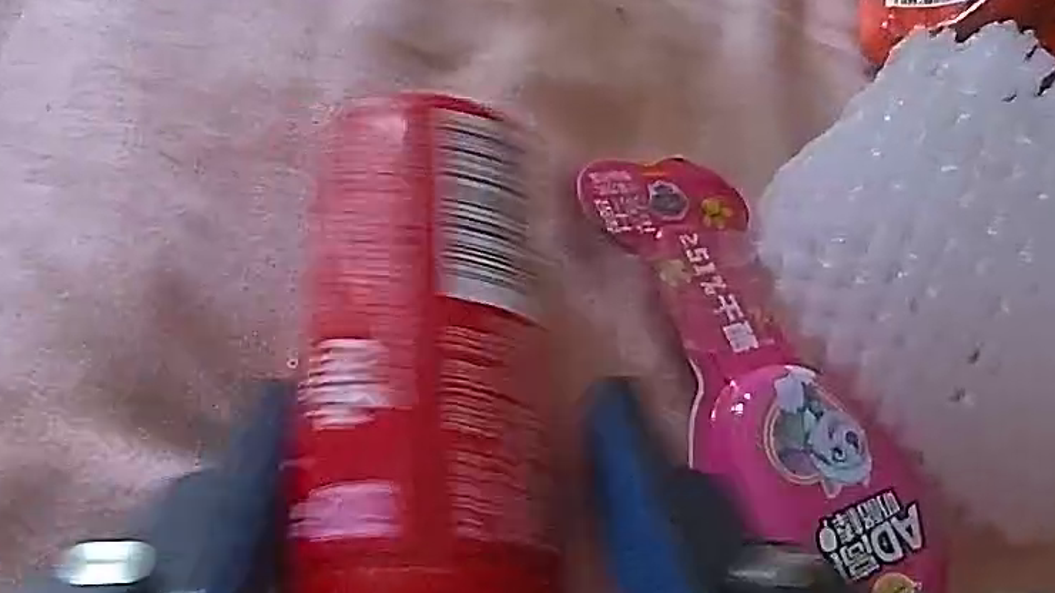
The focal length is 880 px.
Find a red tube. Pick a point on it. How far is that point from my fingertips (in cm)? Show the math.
Where the fingertips would meet: pixel (435, 408), depth ~ 13.1 cm
Red tube: pixel (426, 382), depth ~ 10.1 cm
Forward = object depth - fingertip depth = 10.1 - 13.1 = -3.0 cm
Right of the fingertips ~ -0.1 cm
Down from the fingertips ~ -1.1 cm
Straight-line distance = sqrt(forward**2 + right**2 + down**2) = sqrt((-3.0)**2 + (-0.1)**2 + (-1.1)**2) = 3.2 cm
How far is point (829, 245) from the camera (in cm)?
13.0
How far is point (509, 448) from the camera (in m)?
0.099
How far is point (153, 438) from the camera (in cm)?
11.6
